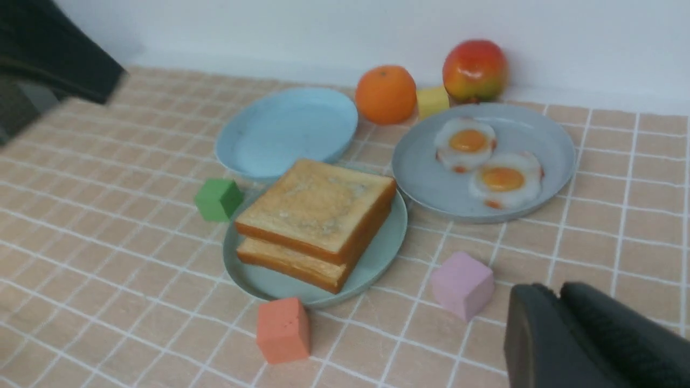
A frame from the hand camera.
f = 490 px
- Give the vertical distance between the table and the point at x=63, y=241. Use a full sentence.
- Measured up from the table, the point at x=63, y=241 is at 0.0 centimeters.
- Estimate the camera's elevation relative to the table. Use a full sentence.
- The lens's height over the table is 35.5 centimeters.
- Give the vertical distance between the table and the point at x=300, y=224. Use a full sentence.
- Relative to the table, the height of the point at x=300, y=224 is 4.8 centimeters.
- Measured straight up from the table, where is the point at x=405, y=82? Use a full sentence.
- The point at x=405, y=82 is 4.8 centimeters above the table.
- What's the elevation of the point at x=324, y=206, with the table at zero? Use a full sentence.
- The point at x=324, y=206 is 4.6 centimeters above the table.
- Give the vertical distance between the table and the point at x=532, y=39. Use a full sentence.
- Relative to the table, the height of the point at x=532, y=39 is 6.4 centimeters.
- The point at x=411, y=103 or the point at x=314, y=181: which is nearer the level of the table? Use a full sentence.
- The one that's lower is the point at x=411, y=103.
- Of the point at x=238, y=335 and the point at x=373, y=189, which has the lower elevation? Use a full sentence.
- The one that's lower is the point at x=238, y=335.
